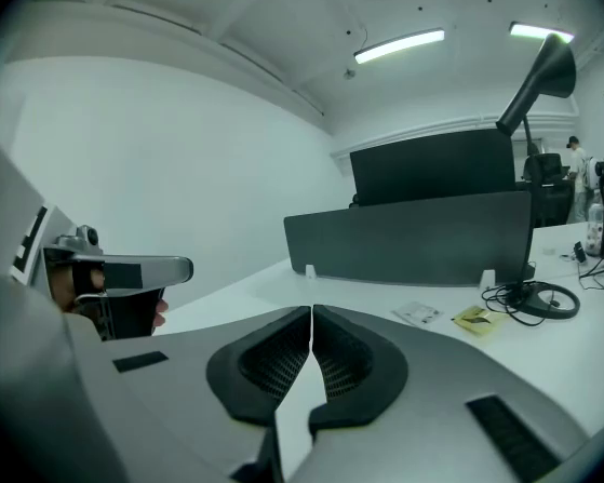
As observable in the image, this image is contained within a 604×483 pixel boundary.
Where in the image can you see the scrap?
(473, 321)

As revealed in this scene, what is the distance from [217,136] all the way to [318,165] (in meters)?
1.750

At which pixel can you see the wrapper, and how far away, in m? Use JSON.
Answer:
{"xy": [415, 314], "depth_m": 0.315}

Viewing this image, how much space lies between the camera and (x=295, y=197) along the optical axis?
208.8 cm

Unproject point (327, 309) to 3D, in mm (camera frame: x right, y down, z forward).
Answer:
(16, 45, 103)

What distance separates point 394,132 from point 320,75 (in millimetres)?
1758

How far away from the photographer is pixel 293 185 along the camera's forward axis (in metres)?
2.072

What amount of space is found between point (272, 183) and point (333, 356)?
1893mm

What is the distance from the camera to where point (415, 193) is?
0.482 meters

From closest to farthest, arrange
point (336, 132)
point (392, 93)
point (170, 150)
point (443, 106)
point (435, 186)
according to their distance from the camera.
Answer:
point (435, 186) < point (170, 150) < point (443, 106) < point (392, 93) < point (336, 132)

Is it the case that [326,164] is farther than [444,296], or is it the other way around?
[326,164]

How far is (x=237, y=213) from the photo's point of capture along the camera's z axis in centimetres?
143.6

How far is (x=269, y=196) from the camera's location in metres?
1.745

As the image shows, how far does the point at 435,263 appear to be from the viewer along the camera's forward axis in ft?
1.214

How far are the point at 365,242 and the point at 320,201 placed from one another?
7.073 feet

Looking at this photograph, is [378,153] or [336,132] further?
[336,132]

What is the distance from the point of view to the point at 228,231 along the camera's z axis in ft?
4.490

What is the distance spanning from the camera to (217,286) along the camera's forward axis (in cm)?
126.4

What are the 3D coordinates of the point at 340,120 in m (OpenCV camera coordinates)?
(0.833, -2.650, 2.951)
